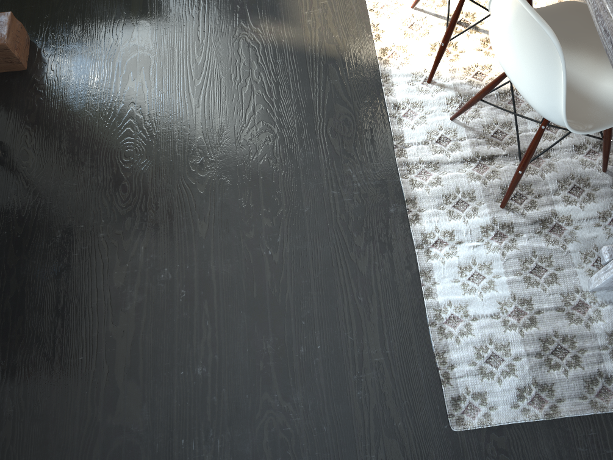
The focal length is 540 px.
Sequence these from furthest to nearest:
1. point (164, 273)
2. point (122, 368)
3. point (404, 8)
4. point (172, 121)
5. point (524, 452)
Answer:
1. point (404, 8)
2. point (172, 121)
3. point (164, 273)
4. point (122, 368)
5. point (524, 452)

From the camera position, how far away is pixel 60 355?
1.74m

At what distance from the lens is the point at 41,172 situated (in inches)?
79.7

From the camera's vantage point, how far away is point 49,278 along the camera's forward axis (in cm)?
185

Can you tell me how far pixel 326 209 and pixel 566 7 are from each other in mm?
973

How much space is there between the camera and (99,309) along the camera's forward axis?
1.79 meters

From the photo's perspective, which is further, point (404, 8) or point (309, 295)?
point (404, 8)

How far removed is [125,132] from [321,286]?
3.20 feet

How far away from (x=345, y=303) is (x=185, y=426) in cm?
62

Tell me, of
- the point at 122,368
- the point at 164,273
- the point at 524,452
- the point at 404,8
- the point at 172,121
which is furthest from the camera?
the point at 404,8

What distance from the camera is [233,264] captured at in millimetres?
1831

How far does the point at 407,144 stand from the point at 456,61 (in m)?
0.43

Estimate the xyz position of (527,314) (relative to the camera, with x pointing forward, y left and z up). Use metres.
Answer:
(1.69, -0.69, -0.26)

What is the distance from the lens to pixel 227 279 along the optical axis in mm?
1811

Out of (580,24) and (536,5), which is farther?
(536,5)

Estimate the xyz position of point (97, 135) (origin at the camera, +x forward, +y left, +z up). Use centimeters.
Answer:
(208, 81, 36)

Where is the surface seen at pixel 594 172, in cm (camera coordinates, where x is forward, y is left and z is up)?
(188, -100, 20)

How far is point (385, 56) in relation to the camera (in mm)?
2142

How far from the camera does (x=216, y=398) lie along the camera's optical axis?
1657 mm

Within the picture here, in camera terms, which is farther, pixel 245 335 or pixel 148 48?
pixel 148 48

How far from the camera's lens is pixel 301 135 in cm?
202

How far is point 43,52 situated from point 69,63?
139mm

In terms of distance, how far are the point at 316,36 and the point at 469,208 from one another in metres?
0.96
